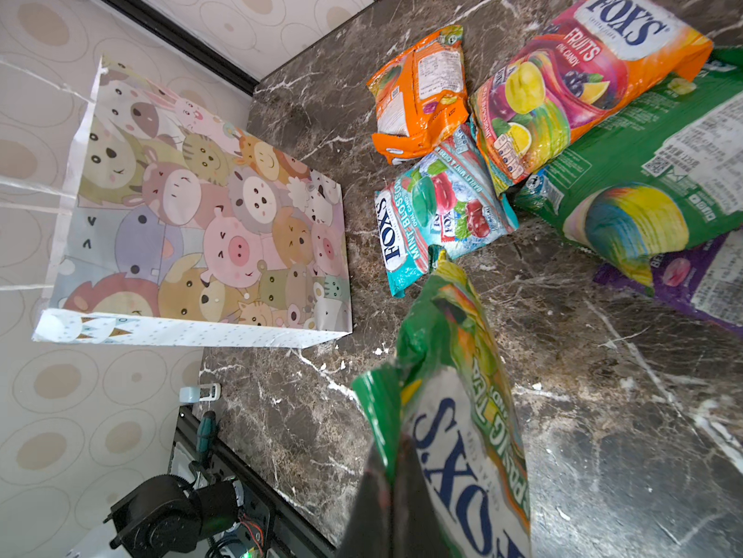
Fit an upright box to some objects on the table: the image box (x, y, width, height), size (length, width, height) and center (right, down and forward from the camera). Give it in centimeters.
1. light blue candy bag: [375, 124, 143, 174]; [13.5, 11.4, 4.3]; [6.7, -6.1, 32.2] cm

